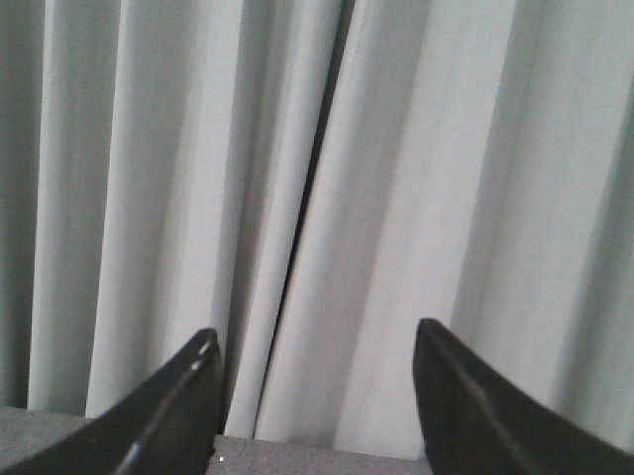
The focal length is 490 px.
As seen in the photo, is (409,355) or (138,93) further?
(409,355)

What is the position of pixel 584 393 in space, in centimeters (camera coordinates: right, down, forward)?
(38.5, 23.8, 70.0)

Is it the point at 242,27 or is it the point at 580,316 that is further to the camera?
the point at 580,316

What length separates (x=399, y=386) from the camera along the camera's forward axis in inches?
27.07

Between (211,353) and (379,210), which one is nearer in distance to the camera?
(211,353)

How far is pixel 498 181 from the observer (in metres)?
0.64

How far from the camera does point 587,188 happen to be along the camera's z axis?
633 millimetres

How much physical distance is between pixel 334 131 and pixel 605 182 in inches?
13.79

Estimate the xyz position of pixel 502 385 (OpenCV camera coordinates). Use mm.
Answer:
(32, 27, 83)

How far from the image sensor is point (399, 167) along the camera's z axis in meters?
0.66

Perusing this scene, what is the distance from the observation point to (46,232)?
0.65m

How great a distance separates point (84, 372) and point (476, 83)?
67.6 centimetres

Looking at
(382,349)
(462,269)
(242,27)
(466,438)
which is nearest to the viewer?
(466,438)

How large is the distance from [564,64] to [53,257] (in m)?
0.71

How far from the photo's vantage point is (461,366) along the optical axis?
8.9 centimetres

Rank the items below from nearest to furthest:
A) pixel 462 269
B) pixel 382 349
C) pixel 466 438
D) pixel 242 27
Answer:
pixel 466 438
pixel 242 27
pixel 462 269
pixel 382 349

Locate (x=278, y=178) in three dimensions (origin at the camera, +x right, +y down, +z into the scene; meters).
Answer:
(-0.045, -0.061, 0.628)

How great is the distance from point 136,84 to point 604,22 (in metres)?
0.58

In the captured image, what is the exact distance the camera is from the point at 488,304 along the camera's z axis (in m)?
0.69

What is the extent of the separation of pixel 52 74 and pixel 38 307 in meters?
0.31

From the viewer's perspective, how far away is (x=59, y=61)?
60.1 centimetres

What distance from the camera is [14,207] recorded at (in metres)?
0.66

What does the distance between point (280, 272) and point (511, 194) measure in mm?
329
